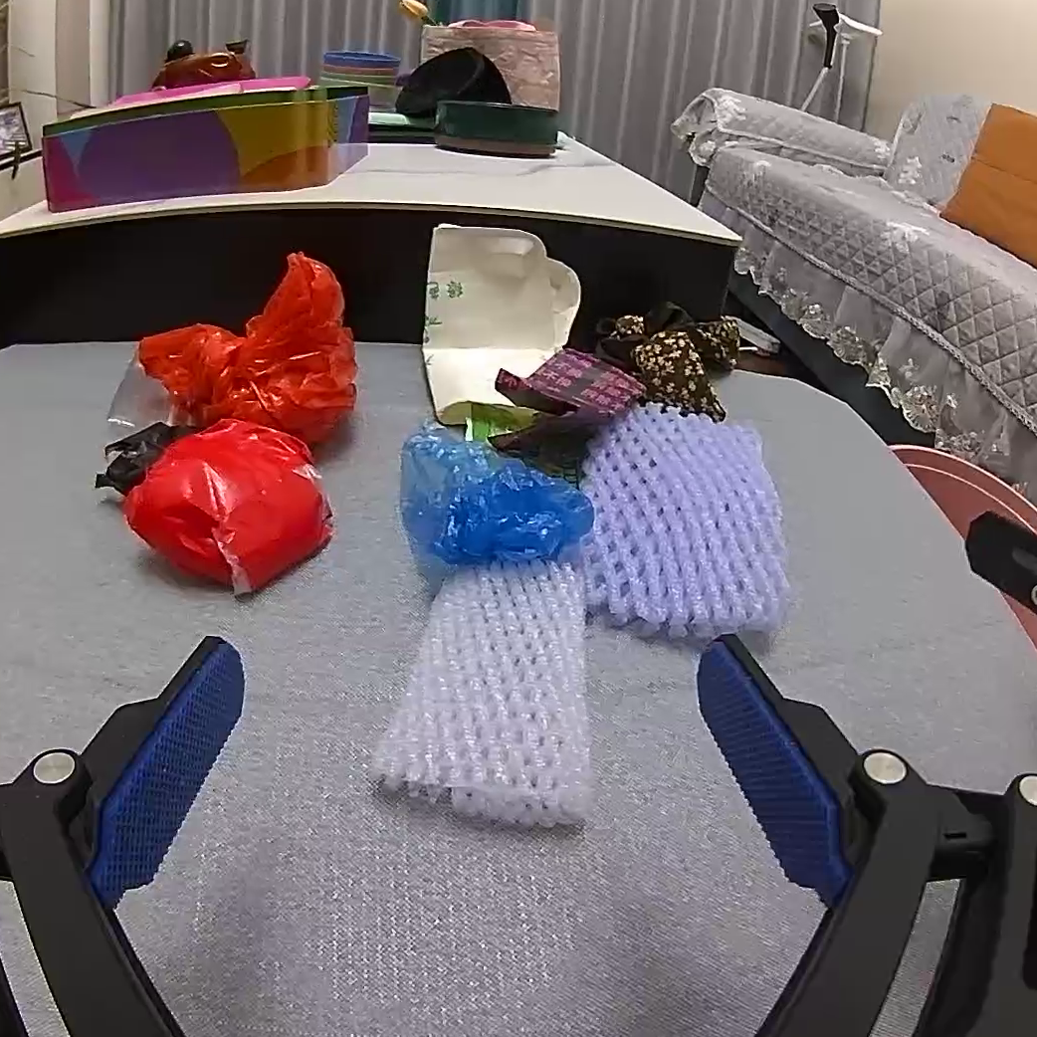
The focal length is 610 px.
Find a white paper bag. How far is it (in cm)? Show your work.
Pixel: (489, 312)
Edge pixels: (424, 322), (569, 333)
Size in pixels = sqrt((569 - 424)^2 + (333 - 322)^2) = 145 px
Physical size ≈ 9.3 cm
Depth = focal length * physical size / size in pixels = 610 * 9.3 / 145 = 39.1 cm
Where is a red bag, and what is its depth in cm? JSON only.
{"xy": [265, 362], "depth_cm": 27.7}
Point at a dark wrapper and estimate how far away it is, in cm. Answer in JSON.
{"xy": [573, 387], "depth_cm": 30.7}
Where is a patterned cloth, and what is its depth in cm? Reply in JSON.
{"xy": [673, 347], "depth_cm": 32.8}
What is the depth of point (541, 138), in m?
0.619
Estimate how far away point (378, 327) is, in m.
0.403
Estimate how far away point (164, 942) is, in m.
0.116
